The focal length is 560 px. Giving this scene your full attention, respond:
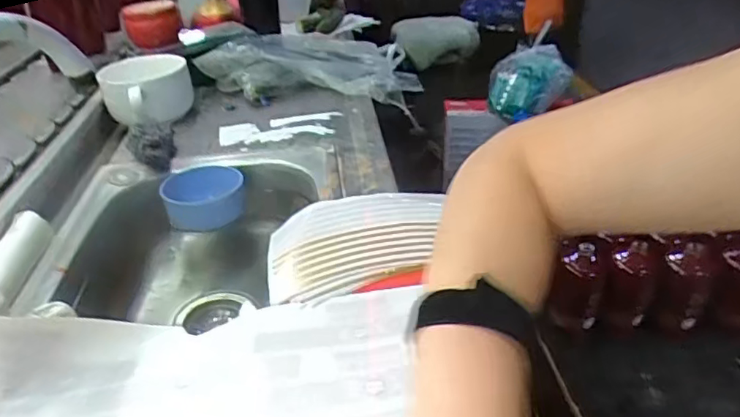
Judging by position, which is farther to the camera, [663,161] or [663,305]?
[663,305]

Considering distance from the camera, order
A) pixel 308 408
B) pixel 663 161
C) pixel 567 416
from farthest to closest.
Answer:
pixel 567 416, pixel 308 408, pixel 663 161

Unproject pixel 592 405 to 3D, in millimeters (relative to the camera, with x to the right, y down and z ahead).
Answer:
(357, 316, 906)

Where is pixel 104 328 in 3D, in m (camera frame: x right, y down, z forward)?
(-0.235, 0.106, 0.499)

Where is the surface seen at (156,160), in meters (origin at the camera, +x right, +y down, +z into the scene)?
(-0.307, -0.069, 0.810)

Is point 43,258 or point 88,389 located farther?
point 43,258

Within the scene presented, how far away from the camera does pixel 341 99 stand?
1016 millimetres

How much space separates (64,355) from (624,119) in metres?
0.464

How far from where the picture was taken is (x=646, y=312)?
1.002 meters

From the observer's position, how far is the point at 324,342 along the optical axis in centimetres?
49.5

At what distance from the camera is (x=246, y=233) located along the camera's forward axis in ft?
2.620

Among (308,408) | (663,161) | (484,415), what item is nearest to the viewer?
(484,415)

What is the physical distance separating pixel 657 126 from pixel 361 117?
0.710 m

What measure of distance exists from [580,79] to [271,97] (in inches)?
65.77

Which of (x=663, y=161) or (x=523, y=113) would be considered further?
(x=523, y=113)

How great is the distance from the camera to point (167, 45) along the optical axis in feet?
3.538

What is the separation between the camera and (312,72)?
3.427ft

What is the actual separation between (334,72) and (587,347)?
2.229ft

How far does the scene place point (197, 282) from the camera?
2.501 feet

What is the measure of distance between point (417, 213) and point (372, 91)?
404 millimetres

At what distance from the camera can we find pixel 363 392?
0.437 metres

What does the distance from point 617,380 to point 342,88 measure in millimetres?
697

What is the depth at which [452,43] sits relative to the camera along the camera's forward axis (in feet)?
9.315
